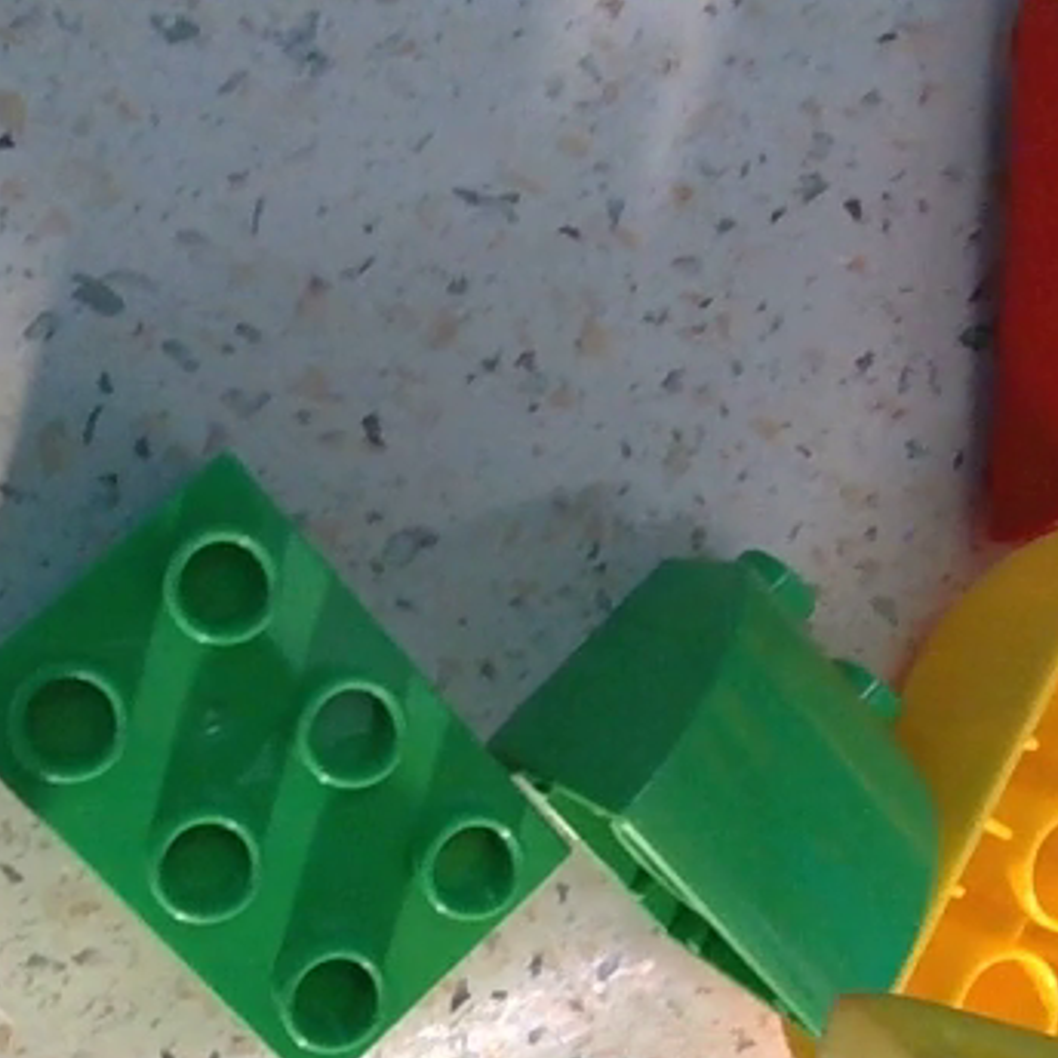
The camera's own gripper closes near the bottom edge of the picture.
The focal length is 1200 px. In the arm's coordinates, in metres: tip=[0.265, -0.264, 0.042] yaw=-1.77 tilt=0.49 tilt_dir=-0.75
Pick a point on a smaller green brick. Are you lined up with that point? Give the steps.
Smaller green brick: pixel (210, 718)
Going straight down, the gripper lands at: (362, 1016)
Offset right in the image ≈ -0.012 m
Offset up in the image ≈ 0.025 m
Image right, in the arm's axes = (cos(yaw), sin(yaw)) = (cos(-1.77), sin(-1.77)) = (-0.198, -0.980)
Image up, in the arm's axes = (-sin(yaw), cos(yaw)) = (0.980, -0.198)
Move = offset right × image right + offset up × image up = -0.012 × (-0.198, -0.980) + 0.025 × (0.980, -0.198) = (0.027, 0.007) m
Goal = tip + move = (0.265, -0.264) + (0.027, 0.007) = (0.292, -0.257) m
Length of the move = √(0.027² + 0.007²) = 0.028 m
Lined up (within 0.02 m)? 0.028 ≥ 0.02, so no
